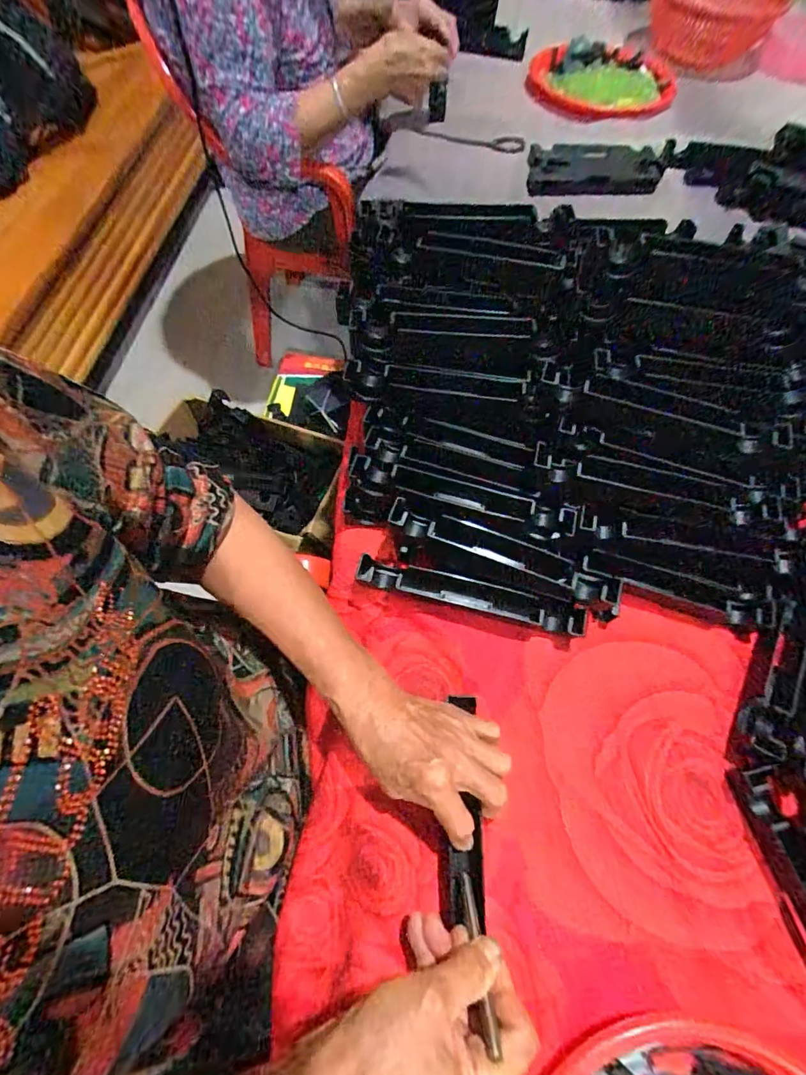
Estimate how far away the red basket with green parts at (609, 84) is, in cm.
83.4
